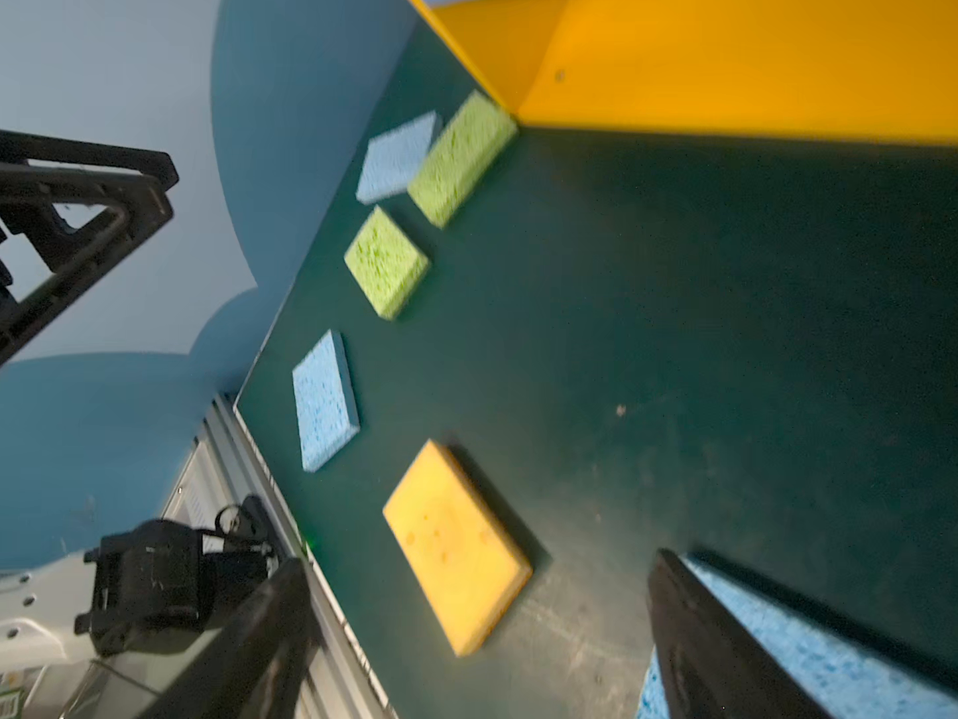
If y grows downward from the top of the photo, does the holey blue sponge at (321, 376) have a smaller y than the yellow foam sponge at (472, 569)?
Yes
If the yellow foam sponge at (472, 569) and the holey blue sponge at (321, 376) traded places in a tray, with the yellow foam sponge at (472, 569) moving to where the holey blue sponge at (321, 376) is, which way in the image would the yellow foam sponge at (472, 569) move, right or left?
Left
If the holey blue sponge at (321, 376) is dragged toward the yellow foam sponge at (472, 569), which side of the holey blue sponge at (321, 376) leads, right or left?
Right
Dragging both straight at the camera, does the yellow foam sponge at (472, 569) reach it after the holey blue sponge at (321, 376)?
No
